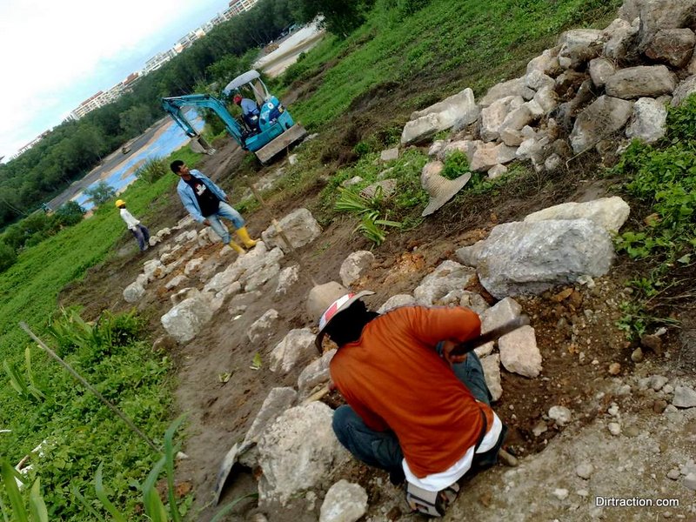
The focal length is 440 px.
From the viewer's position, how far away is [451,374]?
6.73 feet

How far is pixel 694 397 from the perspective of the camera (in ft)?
6.67

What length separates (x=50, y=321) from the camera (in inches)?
311

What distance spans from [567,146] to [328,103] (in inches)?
429

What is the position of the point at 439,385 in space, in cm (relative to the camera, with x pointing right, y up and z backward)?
(41, -56, -198)

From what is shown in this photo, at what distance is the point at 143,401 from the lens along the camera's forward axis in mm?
4770

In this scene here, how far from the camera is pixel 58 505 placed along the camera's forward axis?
3.87m

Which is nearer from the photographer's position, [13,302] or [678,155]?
[678,155]

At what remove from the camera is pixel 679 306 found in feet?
7.80

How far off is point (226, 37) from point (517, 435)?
69.3 metres

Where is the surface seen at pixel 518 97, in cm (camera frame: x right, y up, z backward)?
(202, 193, -520)

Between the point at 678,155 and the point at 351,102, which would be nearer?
the point at 678,155

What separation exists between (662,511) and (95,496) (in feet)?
14.2

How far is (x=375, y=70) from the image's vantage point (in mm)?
13742

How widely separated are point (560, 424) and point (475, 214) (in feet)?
7.90

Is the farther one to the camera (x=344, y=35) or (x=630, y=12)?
(x=344, y=35)

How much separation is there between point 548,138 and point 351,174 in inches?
131

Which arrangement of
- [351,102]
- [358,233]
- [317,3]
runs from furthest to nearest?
1. [317,3]
2. [351,102]
3. [358,233]

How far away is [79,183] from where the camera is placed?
1722 inches

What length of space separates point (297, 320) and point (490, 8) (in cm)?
1061

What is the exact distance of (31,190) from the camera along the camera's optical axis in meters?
45.5

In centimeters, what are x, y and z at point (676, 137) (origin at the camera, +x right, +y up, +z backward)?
(241, 91, -322)

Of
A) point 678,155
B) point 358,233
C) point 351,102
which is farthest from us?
point 351,102
